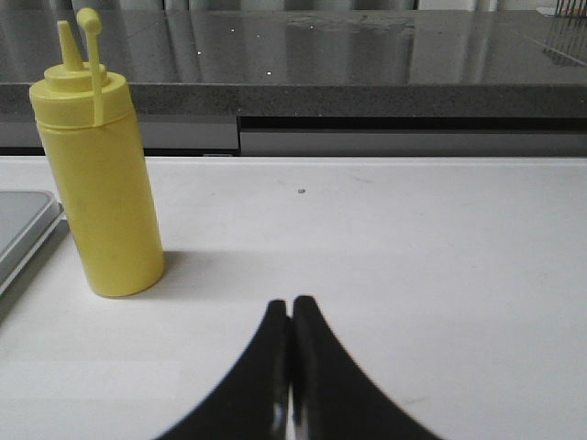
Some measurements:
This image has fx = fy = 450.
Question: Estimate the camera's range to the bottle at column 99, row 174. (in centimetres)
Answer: 30.4 cm.

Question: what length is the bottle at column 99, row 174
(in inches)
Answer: 7.9 in.

